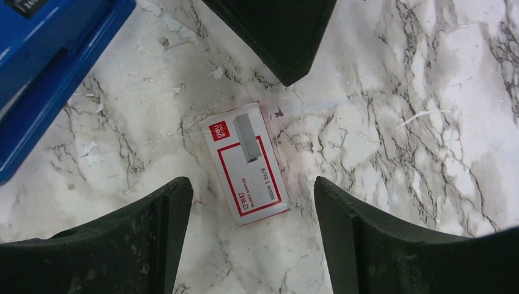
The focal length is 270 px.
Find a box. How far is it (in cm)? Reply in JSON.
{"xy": [237, 138], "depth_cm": 15.8}
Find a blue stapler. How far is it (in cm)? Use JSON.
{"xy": [56, 32], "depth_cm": 13.0}
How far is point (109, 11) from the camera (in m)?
0.152
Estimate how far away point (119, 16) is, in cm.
15.6
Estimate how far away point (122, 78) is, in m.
0.165
